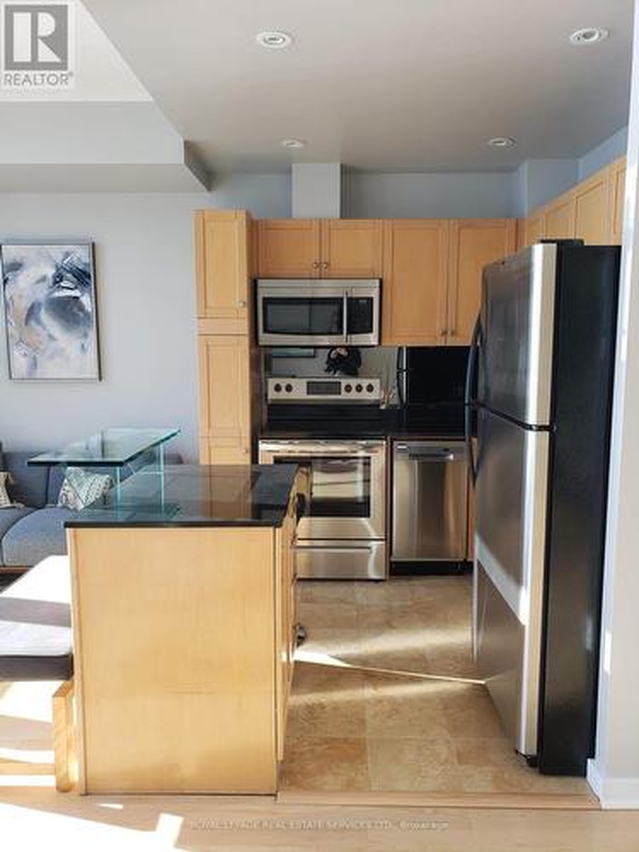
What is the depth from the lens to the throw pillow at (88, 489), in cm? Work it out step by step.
Opposite edges: (60, 487), (111, 487)
Real span across the view ~ 32.5 cm
Span in pixels = 111 - 60 = 51 px
Focal length ~ 620 px
Depth = focal length * real span / span in pixels = 620 * 32.5 / 51 = 395.1 cm
